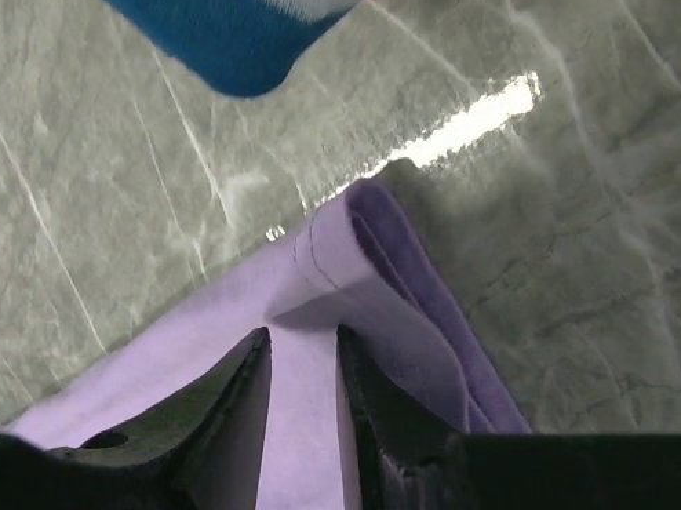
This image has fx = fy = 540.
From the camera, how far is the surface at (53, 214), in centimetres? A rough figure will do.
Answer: 22
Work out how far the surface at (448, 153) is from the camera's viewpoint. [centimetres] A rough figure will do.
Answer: 11
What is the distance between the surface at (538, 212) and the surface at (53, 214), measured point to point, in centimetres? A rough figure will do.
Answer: 20
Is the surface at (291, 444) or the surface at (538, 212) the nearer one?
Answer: surface at (538, 212)
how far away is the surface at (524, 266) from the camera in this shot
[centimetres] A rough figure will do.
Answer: 11
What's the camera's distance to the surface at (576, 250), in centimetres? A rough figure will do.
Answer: 11
